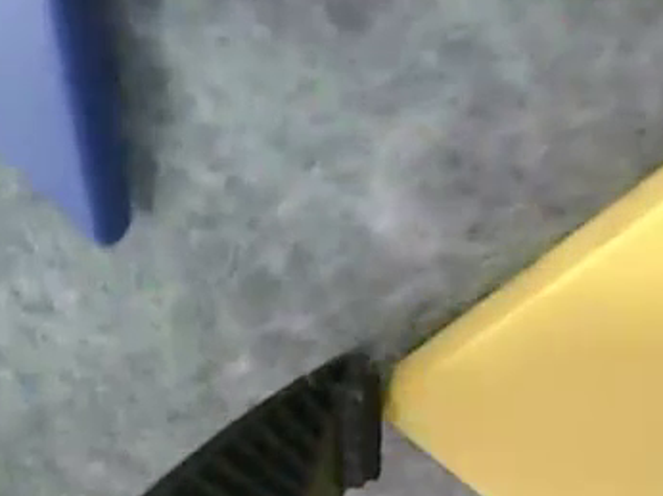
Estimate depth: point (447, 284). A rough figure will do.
5 inches

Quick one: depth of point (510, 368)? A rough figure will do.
4 inches

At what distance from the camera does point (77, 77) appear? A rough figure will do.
4 inches

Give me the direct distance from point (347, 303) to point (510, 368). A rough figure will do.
1 inch

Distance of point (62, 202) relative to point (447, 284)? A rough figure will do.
2 inches

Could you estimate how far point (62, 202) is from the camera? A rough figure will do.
4 inches

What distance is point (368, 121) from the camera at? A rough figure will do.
4 inches

